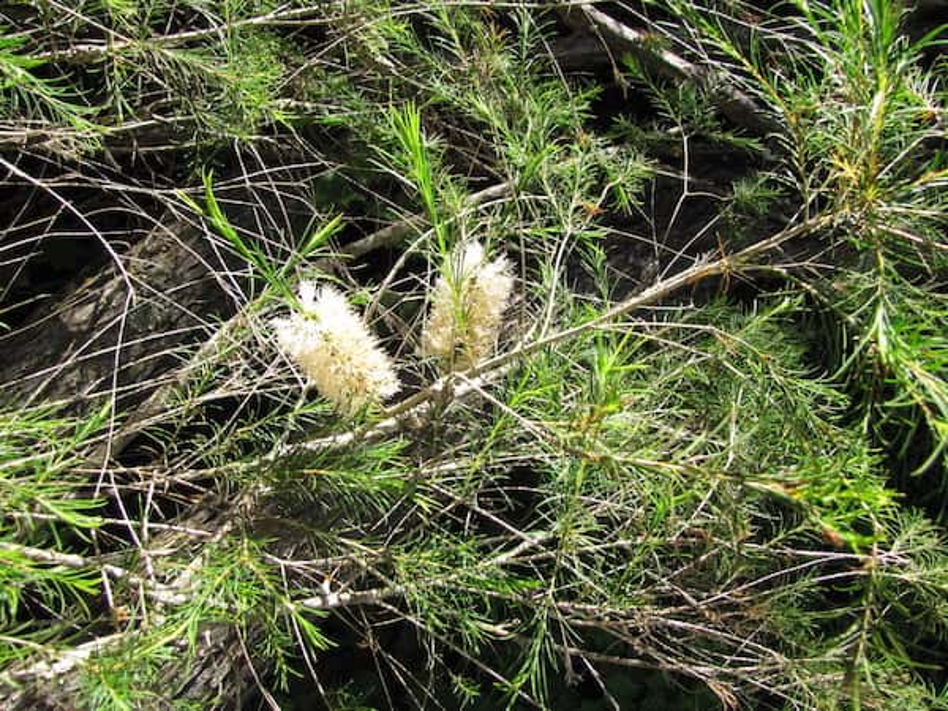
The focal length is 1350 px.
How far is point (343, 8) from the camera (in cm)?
62.5
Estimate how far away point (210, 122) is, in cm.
61.2
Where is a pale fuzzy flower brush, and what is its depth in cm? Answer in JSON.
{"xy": [337, 349], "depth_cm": 48.7}
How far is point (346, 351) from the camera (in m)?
0.489
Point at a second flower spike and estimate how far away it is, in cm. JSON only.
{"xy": [466, 307], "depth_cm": 47.7}
